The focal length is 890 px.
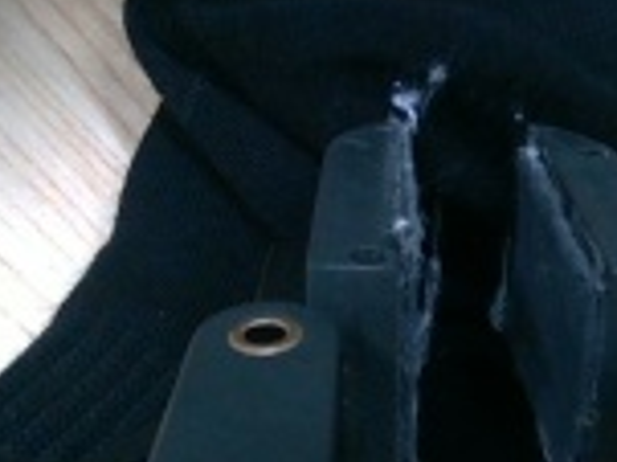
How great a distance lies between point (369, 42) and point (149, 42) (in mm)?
44

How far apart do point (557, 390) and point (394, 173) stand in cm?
2.7

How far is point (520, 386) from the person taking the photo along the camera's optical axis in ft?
0.314

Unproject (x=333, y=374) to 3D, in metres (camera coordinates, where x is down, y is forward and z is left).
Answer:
(0.011, 0.067, -0.002)

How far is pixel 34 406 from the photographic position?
0.101 m

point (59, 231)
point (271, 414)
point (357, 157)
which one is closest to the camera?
point (271, 414)

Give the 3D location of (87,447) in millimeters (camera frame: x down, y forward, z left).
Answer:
(23, 98, 23)

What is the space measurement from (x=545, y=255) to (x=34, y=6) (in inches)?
4.08

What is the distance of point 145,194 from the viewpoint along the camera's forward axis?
11.9 cm

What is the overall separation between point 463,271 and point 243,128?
35 mm

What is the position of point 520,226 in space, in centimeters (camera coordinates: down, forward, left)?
(0.0, 9.5, -2.3)

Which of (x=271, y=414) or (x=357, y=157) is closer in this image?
(x=271, y=414)

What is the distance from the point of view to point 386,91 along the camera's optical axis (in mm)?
108

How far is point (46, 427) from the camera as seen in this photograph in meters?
0.100

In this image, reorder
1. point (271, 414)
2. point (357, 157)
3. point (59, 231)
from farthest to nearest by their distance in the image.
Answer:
1. point (59, 231)
2. point (357, 157)
3. point (271, 414)

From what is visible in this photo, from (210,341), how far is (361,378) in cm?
1.4

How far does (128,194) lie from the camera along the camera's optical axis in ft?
0.413

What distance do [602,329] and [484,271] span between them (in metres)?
0.031

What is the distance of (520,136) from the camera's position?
0.099 meters

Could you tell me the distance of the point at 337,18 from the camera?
11.0 cm

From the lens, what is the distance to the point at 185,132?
120 mm
